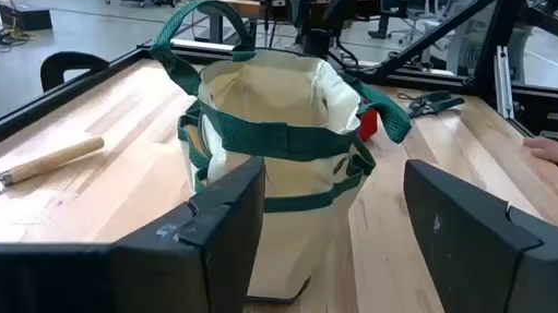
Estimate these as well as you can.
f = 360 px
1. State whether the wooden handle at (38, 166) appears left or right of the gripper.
The answer is left.
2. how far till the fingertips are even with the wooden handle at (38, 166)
Around 230 millimetres to go.
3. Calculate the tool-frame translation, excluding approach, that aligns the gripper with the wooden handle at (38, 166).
Go 290 millimetres to the left and 116 millimetres down.
